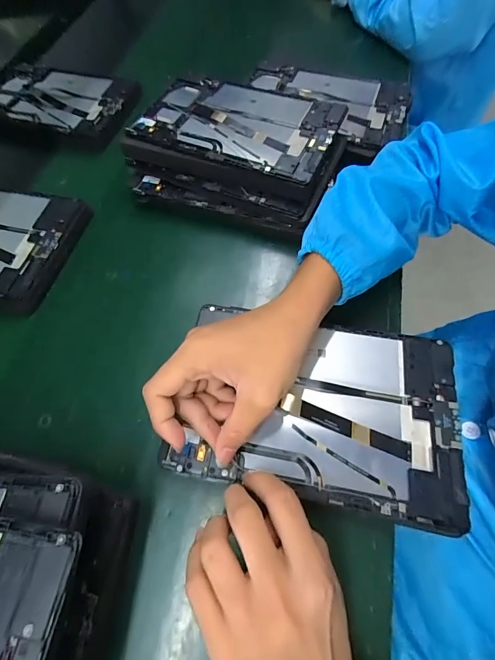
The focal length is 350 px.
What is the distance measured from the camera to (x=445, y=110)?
67.4 cm

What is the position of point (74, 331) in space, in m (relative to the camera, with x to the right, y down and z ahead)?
(-0.195, -0.003, 0.395)

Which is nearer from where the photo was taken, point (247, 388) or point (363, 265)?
point (247, 388)

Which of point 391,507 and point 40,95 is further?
point 40,95

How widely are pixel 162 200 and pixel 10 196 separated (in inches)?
8.49

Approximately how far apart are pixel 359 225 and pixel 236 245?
152mm

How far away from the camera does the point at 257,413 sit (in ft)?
0.891

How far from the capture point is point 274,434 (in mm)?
317

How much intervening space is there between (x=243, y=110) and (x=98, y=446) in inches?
16.03

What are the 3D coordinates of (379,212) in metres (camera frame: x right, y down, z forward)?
(0.123, -0.112, 0.311)

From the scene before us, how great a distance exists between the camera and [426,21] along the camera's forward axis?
0.466m

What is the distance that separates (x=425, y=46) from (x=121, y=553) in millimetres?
763

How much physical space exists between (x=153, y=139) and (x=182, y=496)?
14.98 inches

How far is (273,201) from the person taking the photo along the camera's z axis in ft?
1.240

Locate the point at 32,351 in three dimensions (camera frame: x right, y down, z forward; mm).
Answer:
(-230, 18, 378)

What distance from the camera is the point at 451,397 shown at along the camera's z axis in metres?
0.321

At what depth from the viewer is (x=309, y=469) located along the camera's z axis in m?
0.308

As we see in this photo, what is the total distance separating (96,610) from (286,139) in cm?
45.5

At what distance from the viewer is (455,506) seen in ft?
0.958

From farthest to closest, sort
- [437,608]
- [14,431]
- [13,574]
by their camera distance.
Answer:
[437,608] > [14,431] > [13,574]

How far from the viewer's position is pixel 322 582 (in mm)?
235

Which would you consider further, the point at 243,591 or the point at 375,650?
the point at 375,650

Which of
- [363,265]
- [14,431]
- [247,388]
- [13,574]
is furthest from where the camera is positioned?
[14,431]
